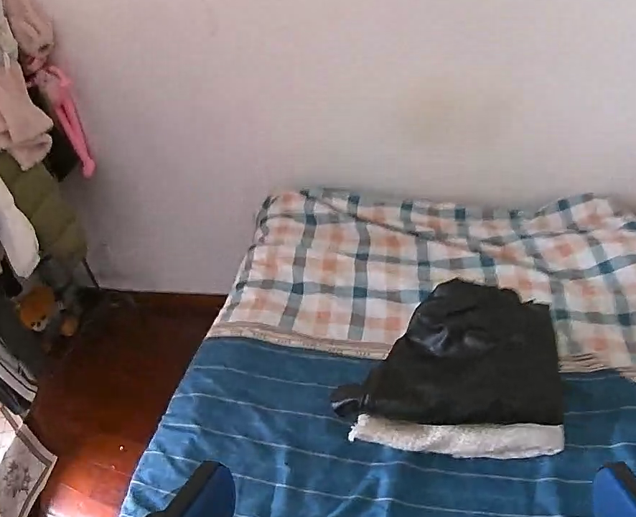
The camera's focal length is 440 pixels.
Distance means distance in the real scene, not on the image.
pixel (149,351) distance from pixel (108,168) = 2.2 ft
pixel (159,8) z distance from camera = 3.4 ft
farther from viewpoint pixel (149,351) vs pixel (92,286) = pixel (92,286)
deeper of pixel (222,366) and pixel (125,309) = pixel (125,309)
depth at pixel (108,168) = 4.7 ft
